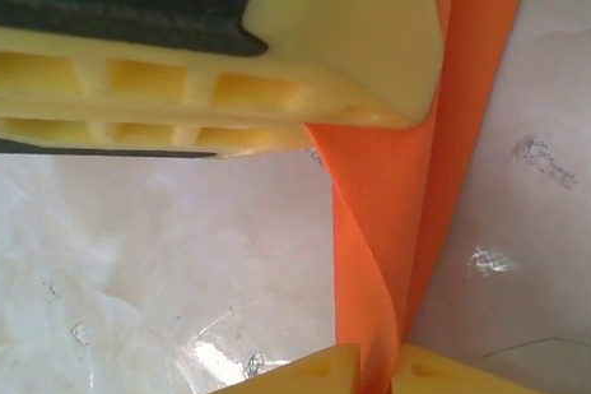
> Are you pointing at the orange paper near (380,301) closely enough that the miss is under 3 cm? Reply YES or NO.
YES
